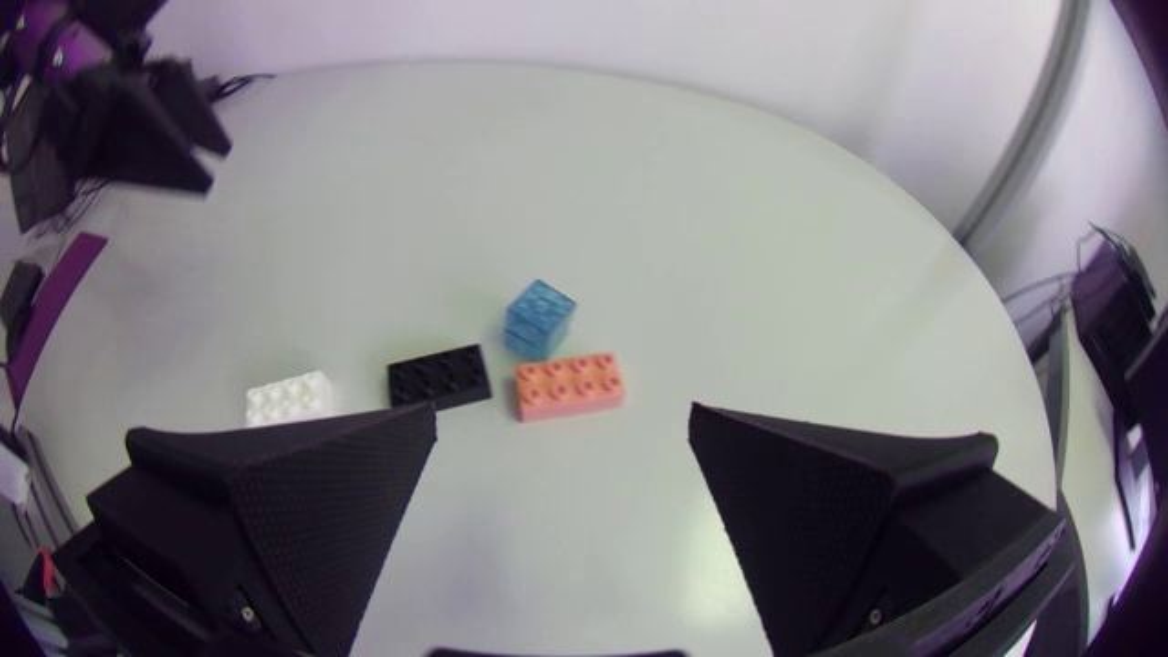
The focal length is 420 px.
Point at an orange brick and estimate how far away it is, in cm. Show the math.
Location: (566, 385)
Edge pixels: (518, 393), (621, 379)
Span in pixels = sqrt((621 - 518)**2 + (393 - 379)**2) = 104 px
True span ~ 6.2 cm
Distance from the camera = focal length * true span / span in pixels = 420 * 6.2 / 104 = 25.0 cm
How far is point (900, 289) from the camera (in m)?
0.347
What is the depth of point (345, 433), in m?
0.067
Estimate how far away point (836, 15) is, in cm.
43.1
